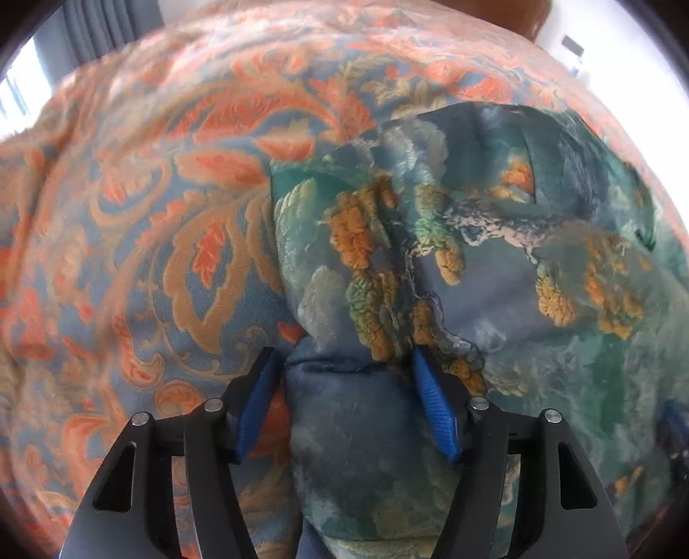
Q: Depth to the spot at pixel column 172, row 400, please. In centimetres, please. Round it. Tell me briefly.
A: Maybe 9 cm.
Q: Can you measure the spot at pixel column 296, row 259 to the spot at pixel column 367, row 168 in centimetres? Round it. Tell me briefly.
A: approx 7 cm
Q: When you look at this picture and think about how far things are from the camera, which would you say is nearer, the spot at pixel column 349, row 299 or the spot at pixel column 367, row 168? Tell me briefly.
A: The spot at pixel column 349, row 299 is nearer.
Q: More than 6.3 cm between the camera and the spot at pixel column 441, row 274? Reply YES or NO.
A: YES
Q: How far is the spot at pixel column 311, row 185 from me, looking through this camera in centimetres? Round it. Tell me briefly.
A: Roughly 12 cm from the viewpoint.
Q: Estimate how far from the lens the spot at pixel column 296, row 259 is. In centimetres, please. Round it. Tell me briefly.
A: 11 cm from the camera.
Q: I'd like the distance from the camera to the spot at pixel column 382, row 247. In centimetres, please. Round it. Tell me briefly.
A: Looks like 12 cm.
